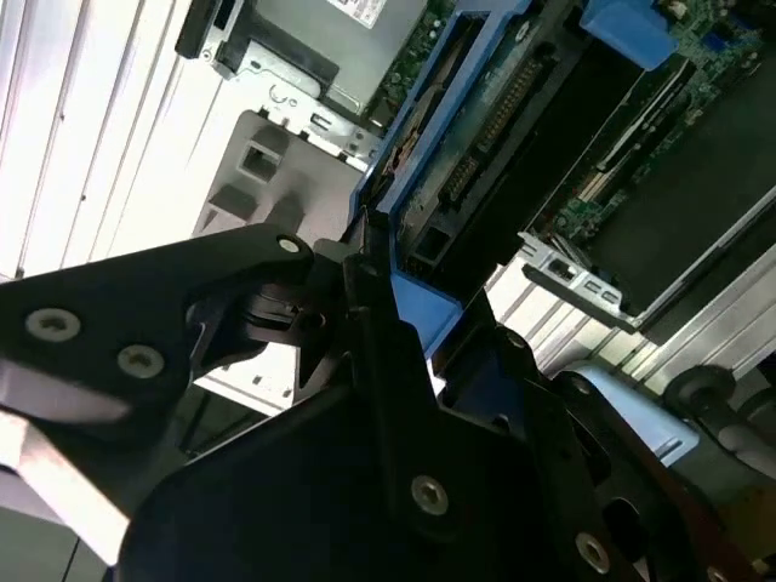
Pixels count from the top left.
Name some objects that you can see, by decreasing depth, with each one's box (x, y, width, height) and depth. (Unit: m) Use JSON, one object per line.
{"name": "light blue plastic part", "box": [567, 361, 133, 106], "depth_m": 0.585}
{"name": "grey metal panel", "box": [207, 112, 154, 133], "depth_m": 0.458}
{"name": "green circuit board", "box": [370, 0, 86, 125], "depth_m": 0.398}
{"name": "green circuit board", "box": [546, 0, 217, 247], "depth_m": 0.381}
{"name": "light blue plastic part", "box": [392, 270, 71, 88], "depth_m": 0.124}

